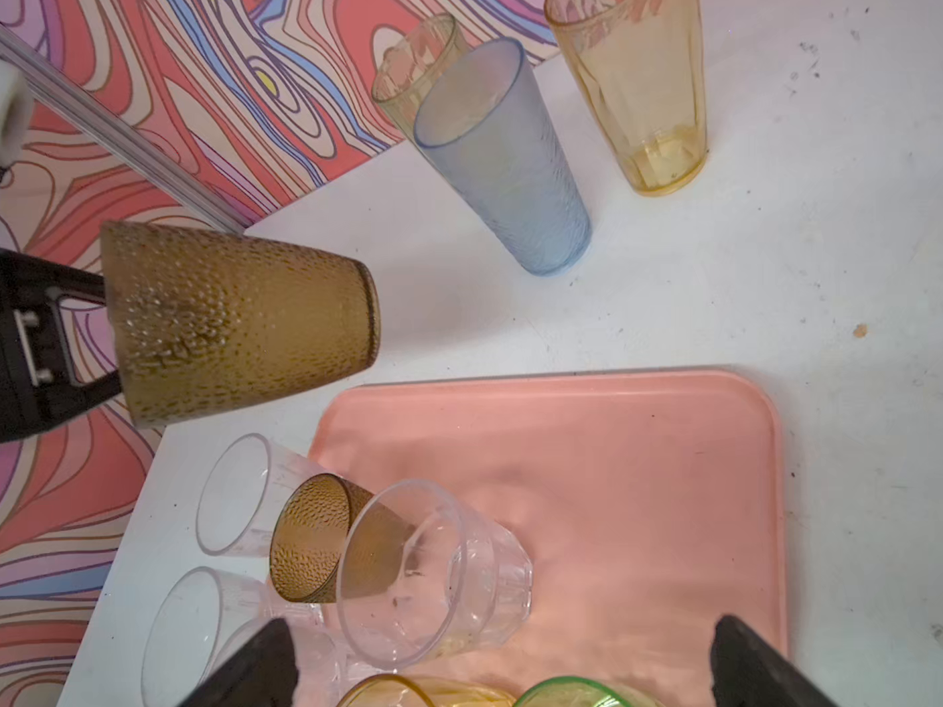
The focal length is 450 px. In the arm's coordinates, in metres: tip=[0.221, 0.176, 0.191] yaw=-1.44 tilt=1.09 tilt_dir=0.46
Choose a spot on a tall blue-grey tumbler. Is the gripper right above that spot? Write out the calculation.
Tall blue-grey tumbler: pixel (483, 126)
Where the gripper would land: (674, 654)
Error right in the image ≈ -0.026 m
Error up in the image ≈ 0.245 m
Image right, in the arm's axes = (cos(yaw), sin(yaw)) = (cos(-1.44), sin(-1.44)) = (0.130, -0.991)
Image up, in the arm's axes = (-sin(yaw), cos(yaw)) = (0.991, 0.130)
Move = error right × image right + error up × image up = -0.026 × (0.130, -0.991) + 0.245 × (0.991, 0.130) = (0.239, 0.058) m
New position = tip + move = (0.221, 0.176) + (0.239, 0.058) = (0.460, 0.234) m
Length of the move = √(0.239² + 0.058²) = 0.246 m
Lined up (within 0.02 m)? 0.246 ≥ 0.02, so no
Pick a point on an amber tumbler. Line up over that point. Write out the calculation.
Amber tumbler: pixel (242, 321)
Where the gripper would land: (674, 654)
Error right in the image ≈ -0.103 m
Error up in the image ≈ 0.107 m
Image right, in the arm's axes = (cos(yaw), sin(yaw)) = (cos(-1.44), sin(-1.44)) = (0.130, -0.991)
Image up, in the arm's axes = (-sin(yaw), cos(yaw)) = (0.991, 0.130)
Move = error right × image right + error up × image up = -0.103 × (0.130, -0.991) + 0.107 × (0.991, 0.130) = (0.093, 0.116) m
New position = tip + move = (0.221, 0.176) + (0.093, 0.116) = (0.314, 0.292) m
Length of the move = √(0.093² + 0.116²) = 0.149 m
Lined up before moving (within 0.02 m)? 0.149 ≥ 0.02, so no
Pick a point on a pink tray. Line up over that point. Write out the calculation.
Pink tray: pixel (625, 468)
Where the gripper would land: (674, 654)
Error right in the image ≈ -0.010 m
Error up in the image ≈ 0.093 m
Image right, in the arm's axes = (cos(yaw), sin(yaw)) = (cos(-1.44), sin(-1.44)) = (0.130, -0.991)
Image up, in the arm's axes = (-sin(yaw), cos(yaw)) = (0.991, 0.130)
Move = error right × image right + error up × image up = -0.010 × (0.130, -0.991) + 0.093 × (0.991, 0.130) = (0.091, 0.022) m
New position = tip + move = (0.221, 0.176) + (0.091, 0.022) = (0.312, 0.198) m
Length of the move = √(0.091² + 0.022²) = 0.094 m
Lined up before moving (within 0.02 m)? 0.094 ≥ 0.02, so no
